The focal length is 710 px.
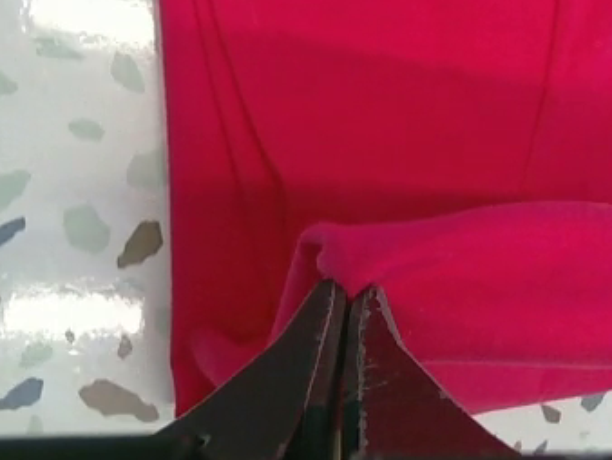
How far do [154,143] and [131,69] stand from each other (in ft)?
0.090

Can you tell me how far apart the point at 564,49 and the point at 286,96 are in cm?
14.0

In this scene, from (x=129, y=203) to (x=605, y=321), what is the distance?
16.7 centimetres

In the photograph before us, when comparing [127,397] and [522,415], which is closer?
[127,397]

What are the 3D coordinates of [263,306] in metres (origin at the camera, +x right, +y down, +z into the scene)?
(-0.016, 0.030, 0.288)

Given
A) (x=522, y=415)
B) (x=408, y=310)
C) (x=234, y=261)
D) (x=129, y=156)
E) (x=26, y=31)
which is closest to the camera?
(x=408, y=310)

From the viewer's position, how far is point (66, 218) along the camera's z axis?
256mm

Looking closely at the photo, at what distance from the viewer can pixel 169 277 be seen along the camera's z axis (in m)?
0.275

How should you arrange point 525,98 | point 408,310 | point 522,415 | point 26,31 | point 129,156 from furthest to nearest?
point 522,415 → point 525,98 → point 129,156 → point 26,31 → point 408,310

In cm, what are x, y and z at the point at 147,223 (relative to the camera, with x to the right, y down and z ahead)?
(-5.7, -0.3, 26.7)

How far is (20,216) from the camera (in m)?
0.251

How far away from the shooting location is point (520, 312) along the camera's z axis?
7.26 inches

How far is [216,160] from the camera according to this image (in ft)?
0.877

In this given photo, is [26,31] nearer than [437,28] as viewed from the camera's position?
Yes

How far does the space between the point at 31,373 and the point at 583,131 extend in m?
0.261

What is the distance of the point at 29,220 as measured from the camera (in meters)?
0.252

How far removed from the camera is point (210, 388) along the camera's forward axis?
0.927 ft

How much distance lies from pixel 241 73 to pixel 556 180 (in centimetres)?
16.6

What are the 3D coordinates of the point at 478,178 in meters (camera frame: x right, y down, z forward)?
(0.079, -0.024, 0.316)

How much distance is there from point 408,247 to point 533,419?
246mm

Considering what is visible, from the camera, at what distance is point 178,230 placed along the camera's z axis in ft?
0.883

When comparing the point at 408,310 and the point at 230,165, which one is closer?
the point at 408,310

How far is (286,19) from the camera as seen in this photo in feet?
0.861
